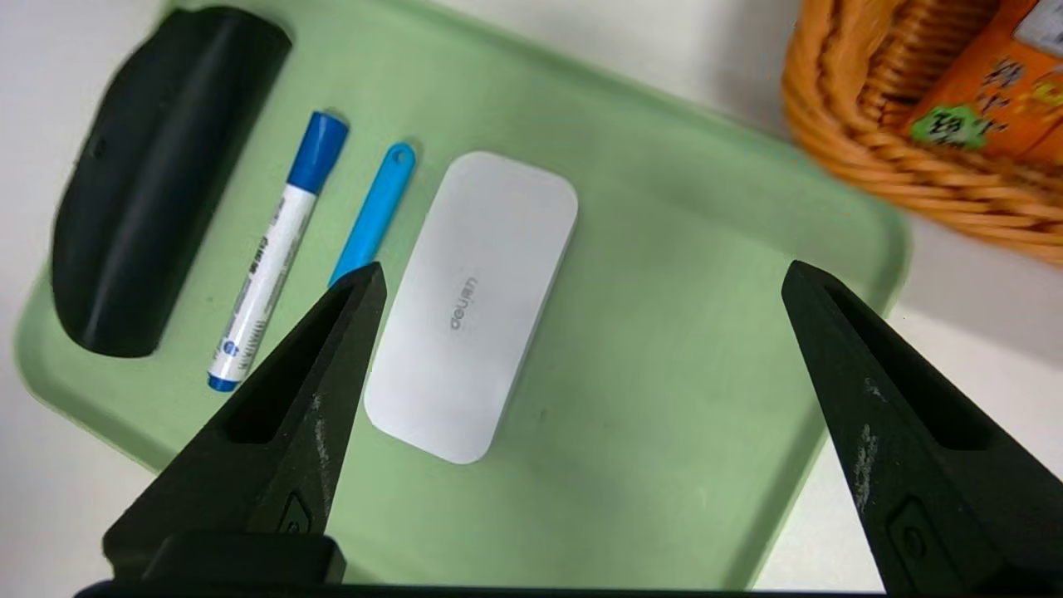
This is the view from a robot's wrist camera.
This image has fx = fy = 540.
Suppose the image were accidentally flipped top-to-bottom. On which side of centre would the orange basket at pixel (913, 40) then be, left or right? right
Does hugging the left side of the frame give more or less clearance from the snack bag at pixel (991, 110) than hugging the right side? more
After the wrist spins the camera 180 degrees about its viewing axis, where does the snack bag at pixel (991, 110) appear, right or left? left
